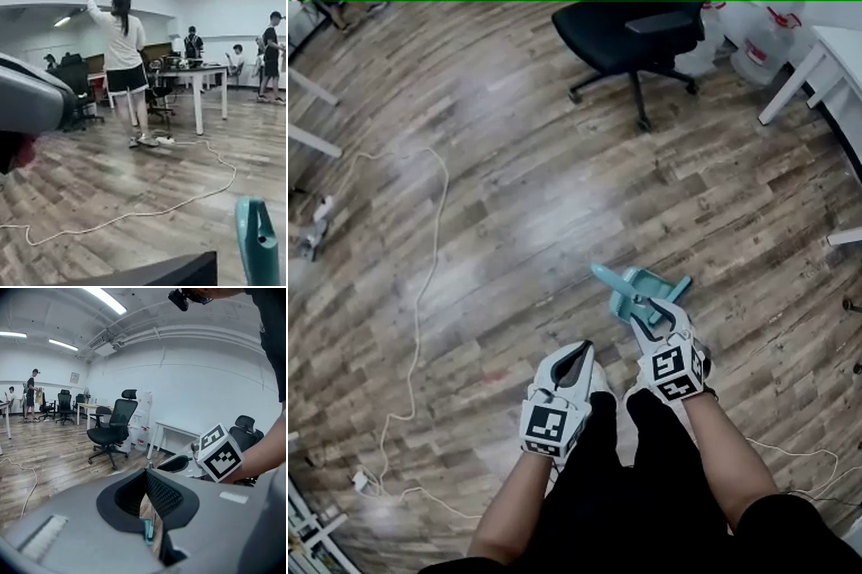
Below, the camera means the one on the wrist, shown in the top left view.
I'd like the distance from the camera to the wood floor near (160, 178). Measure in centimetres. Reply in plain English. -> Maybe 161 centimetres.
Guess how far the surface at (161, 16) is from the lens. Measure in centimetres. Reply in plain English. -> Maybe 555 centimetres.
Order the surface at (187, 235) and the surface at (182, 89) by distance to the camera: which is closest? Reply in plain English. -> I'd say the surface at (187, 235).
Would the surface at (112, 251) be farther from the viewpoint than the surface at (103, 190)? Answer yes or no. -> no
